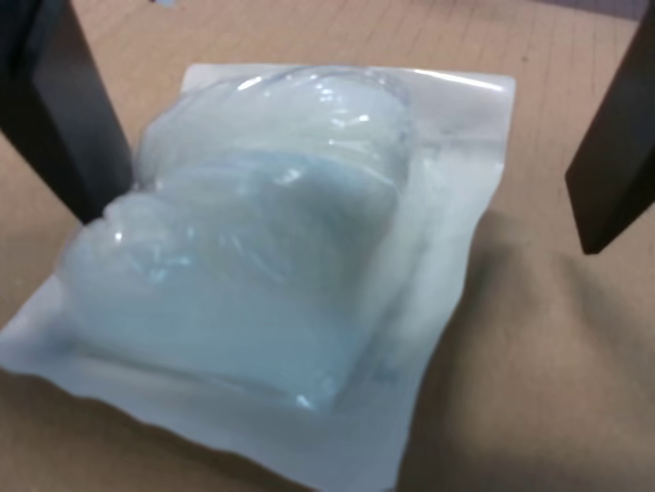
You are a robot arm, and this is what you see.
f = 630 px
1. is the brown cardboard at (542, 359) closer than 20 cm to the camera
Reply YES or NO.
YES
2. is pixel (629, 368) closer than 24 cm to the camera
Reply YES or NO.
YES
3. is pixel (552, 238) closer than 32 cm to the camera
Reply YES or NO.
YES
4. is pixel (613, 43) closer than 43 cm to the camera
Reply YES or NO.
YES
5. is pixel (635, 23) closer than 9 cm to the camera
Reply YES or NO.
NO
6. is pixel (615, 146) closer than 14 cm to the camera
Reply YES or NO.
YES
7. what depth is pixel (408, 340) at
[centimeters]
10.1
